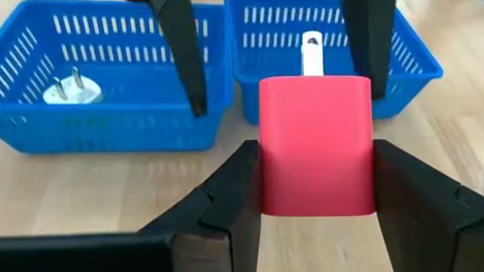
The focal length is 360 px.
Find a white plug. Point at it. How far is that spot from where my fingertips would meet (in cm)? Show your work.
Where the fingertips would meet: pixel (314, 153), depth ≈ 11.0 cm
White plug: pixel (71, 91), depth ≈ 23.0 cm
Forward = object depth - fingertip depth = 23.0 - 11.0 = 12.0 cm
Right of the fingertips ≈ -14.4 cm
Down from the fingertips ≈ -1.8 cm
Total distance = √(forward² + right² + down²) = √(12.0² + (-14.4)² + (-1.8)²) = 18.8 cm
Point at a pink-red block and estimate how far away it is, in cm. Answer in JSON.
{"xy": [314, 137], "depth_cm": 9.8}
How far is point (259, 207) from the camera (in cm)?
9.0
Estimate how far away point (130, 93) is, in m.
0.284
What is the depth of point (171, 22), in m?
0.122
